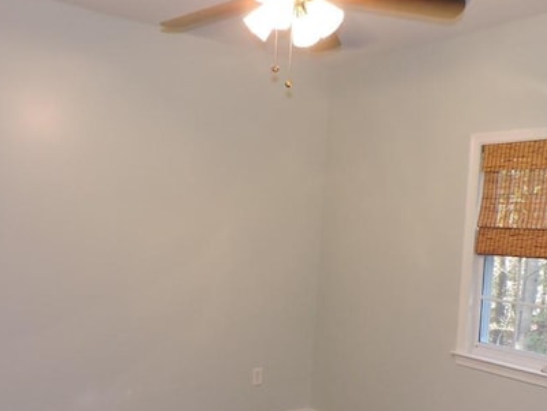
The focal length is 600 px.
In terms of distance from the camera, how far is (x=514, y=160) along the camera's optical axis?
3.27 m

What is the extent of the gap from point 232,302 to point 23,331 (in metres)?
1.35

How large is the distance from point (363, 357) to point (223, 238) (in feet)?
4.14

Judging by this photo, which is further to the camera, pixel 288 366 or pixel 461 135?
pixel 288 366

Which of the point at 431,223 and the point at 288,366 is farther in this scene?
the point at 288,366

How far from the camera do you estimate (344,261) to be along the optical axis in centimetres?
430

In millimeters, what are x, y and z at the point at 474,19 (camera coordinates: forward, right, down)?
(3341, 1093, -1006)

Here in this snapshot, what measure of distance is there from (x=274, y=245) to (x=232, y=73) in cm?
121

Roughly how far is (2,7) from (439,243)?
278 centimetres

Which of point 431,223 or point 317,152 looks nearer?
point 431,223

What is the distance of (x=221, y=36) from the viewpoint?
3858 millimetres

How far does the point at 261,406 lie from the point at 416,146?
2.11 metres

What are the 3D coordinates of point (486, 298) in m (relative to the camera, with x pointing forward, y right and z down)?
(3.45, 1.24, 0.54)

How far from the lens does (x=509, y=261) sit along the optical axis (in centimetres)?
338

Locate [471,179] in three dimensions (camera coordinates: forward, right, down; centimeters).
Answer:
(348, 115, -15)

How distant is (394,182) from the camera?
3.96 metres

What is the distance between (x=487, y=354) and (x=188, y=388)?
189 cm

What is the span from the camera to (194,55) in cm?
393

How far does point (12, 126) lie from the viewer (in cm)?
329

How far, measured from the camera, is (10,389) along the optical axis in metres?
3.25

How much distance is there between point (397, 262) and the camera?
12.7 feet
